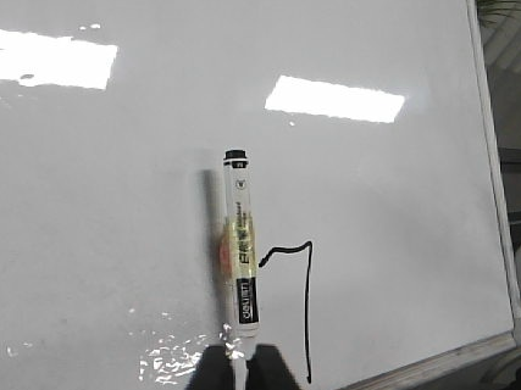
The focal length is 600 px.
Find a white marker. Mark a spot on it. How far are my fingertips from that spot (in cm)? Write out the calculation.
Where the fingertips would meet: pixel (241, 388), depth ≈ 11.6 cm
White marker: pixel (236, 163), depth ≈ 36.9 cm
Ahead = object depth − fingertip depth = 36.9 − 11.6 = 25.3 cm
Right of the fingertips ≈ -0.5 cm
Down from the fingertips ≈ -6.6 cm
Straight-line distance = √(ahead² + right² + down²) = √(25.3² + (-0.5)² + (-6.6)²) = 26.2 cm
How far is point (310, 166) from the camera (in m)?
0.465
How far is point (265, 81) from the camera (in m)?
0.441
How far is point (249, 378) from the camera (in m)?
0.100
